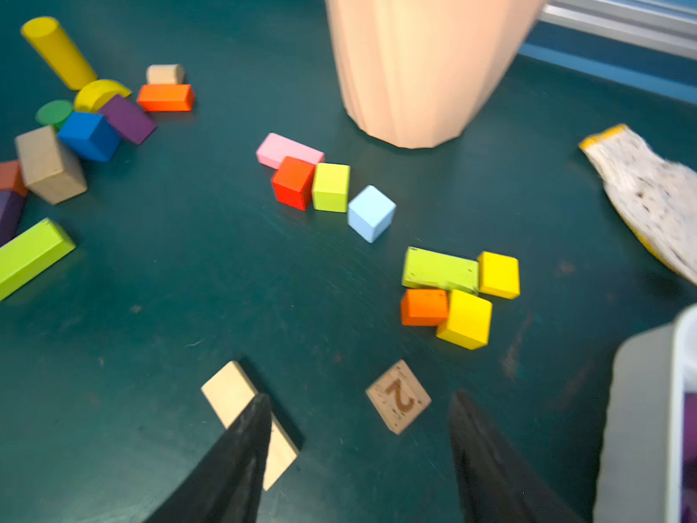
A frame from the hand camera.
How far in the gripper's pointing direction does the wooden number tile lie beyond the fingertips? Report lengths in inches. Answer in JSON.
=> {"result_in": 2.8}
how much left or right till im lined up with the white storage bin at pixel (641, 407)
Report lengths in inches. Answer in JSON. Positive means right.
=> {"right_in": 7.1}
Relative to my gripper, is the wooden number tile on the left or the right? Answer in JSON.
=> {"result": "right"}
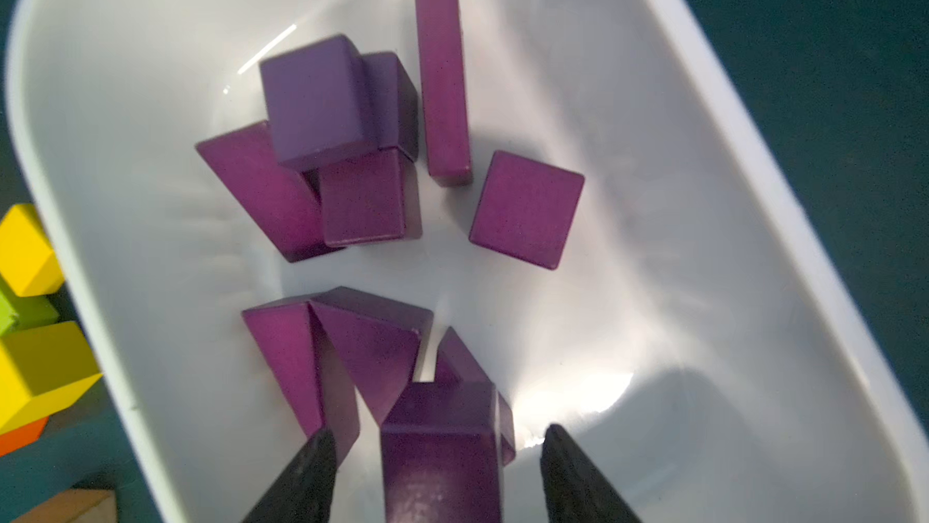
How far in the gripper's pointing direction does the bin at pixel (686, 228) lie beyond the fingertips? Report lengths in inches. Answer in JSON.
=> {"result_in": 1.0}
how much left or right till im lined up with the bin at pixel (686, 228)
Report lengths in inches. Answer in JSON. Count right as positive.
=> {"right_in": 2.7}
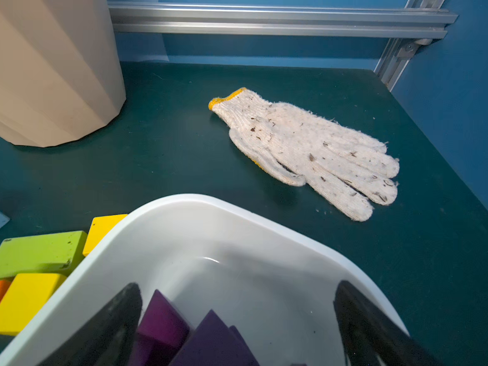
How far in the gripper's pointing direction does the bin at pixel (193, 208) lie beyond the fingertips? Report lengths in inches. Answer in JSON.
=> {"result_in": 2.2}
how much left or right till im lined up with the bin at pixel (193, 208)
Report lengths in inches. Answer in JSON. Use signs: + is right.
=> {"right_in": -1.1}
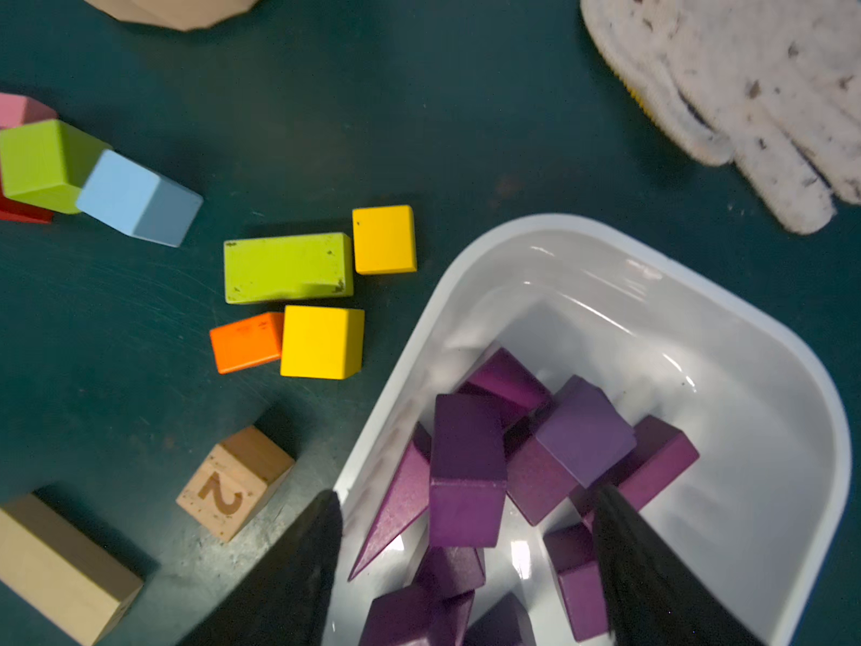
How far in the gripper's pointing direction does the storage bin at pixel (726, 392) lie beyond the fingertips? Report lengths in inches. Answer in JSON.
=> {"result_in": 3.3}
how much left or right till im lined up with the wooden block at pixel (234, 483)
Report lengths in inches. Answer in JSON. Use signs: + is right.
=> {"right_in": -4.0}
